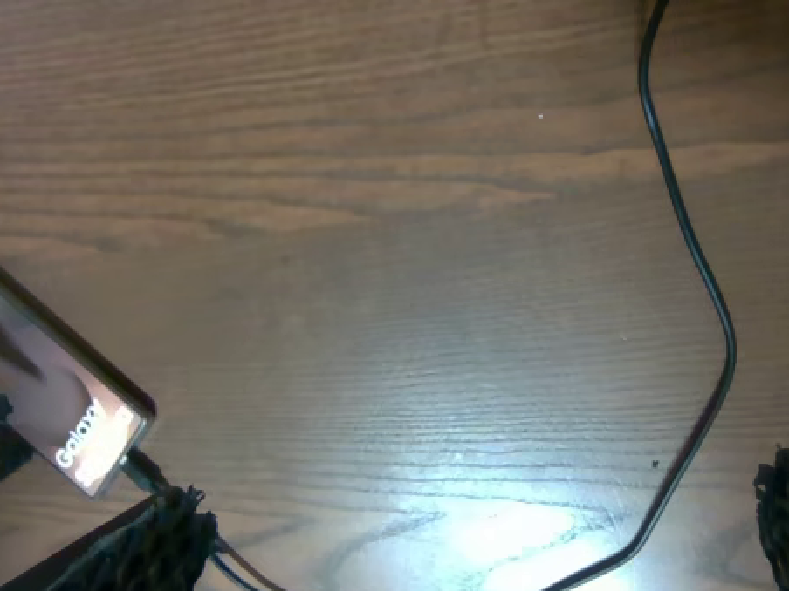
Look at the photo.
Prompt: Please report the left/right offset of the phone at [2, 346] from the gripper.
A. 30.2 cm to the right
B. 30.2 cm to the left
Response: B

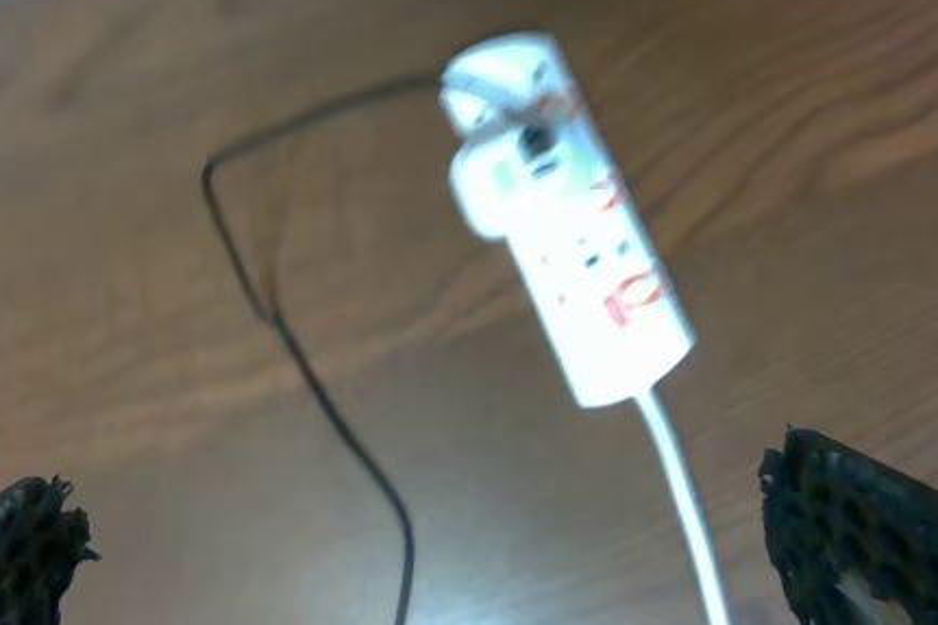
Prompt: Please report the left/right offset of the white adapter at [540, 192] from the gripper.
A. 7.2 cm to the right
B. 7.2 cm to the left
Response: A

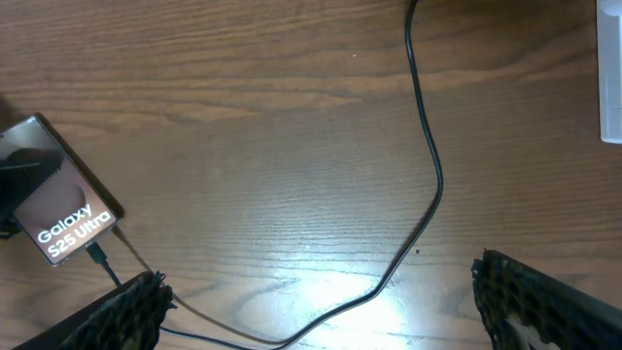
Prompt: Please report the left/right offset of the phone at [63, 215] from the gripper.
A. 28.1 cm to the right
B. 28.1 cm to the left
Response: B

